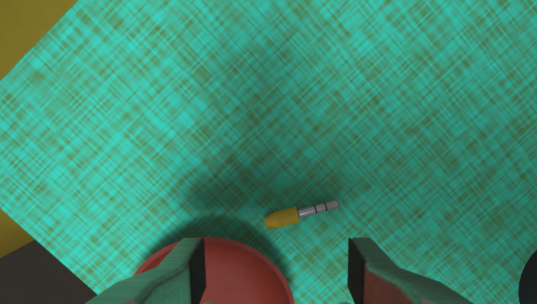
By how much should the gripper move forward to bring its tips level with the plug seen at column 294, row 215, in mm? 65 mm more.
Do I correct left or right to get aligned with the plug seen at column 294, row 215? Right, no doubt.
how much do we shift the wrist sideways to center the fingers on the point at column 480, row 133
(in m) I'd say 0.149 m to the right.
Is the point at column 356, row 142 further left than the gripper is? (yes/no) No
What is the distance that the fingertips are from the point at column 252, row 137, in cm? approx 9.3 cm
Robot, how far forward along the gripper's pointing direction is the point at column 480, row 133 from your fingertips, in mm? That'd be 85 mm.
